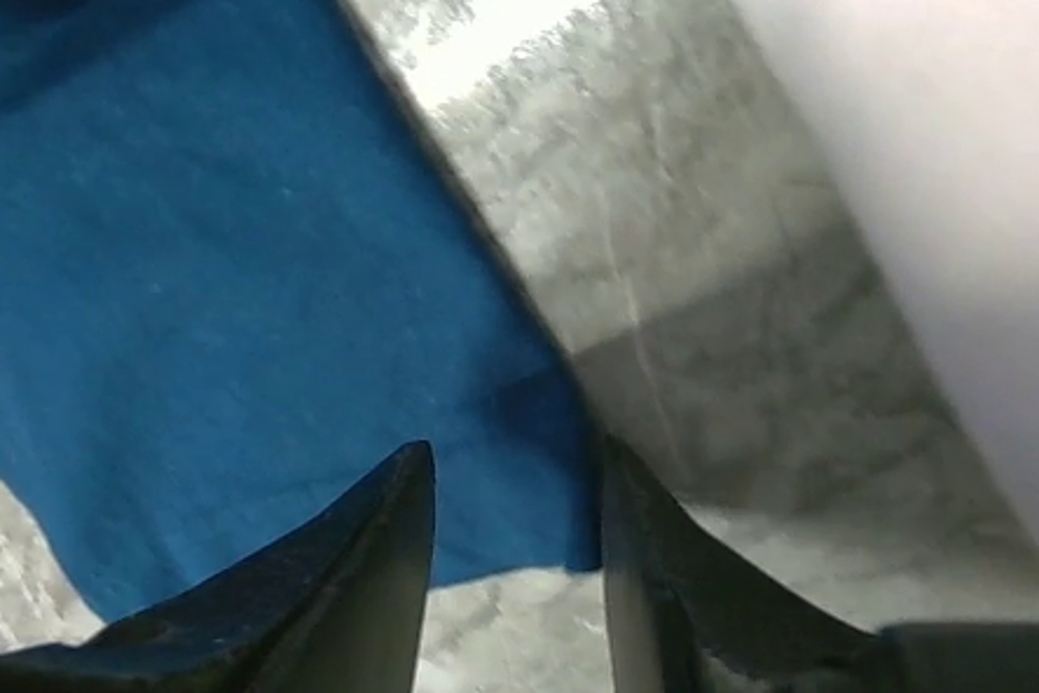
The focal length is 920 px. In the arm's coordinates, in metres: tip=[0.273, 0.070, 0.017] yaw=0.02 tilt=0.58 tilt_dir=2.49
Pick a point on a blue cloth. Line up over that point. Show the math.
Blue cloth: pixel (115, 204)
Spot straight below the gripper: (536, 444)
Offset right in the picture ~ -0.083 m
Offset up in the picture ~ 0.031 m
Picture right, in the arm's axes = (cos(yaw), sin(yaw)) = (cos(0.02), sin(0.02)) = (1.000, 0.020)
Picture up, in the arm's axes = (-sin(yaw), cos(yaw)) = (-0.020, 1.000)
Move = offset right * picture right + offset up * picture up = -0.083 * (1.000, 0.020) + 0.031 * (-0.020, 1.000) = (-0.084, 0.029) m
Goal = tip + move = (0.273, 0.070) + (-0.084, 0.029) = (0.189, 0.099) m
Distance to move = sqrt((-0.084)**2 + 0.029**2) = 0.089 m
Lined up before moving (within 0.02 m)? 0.089 >= 0.02, so no
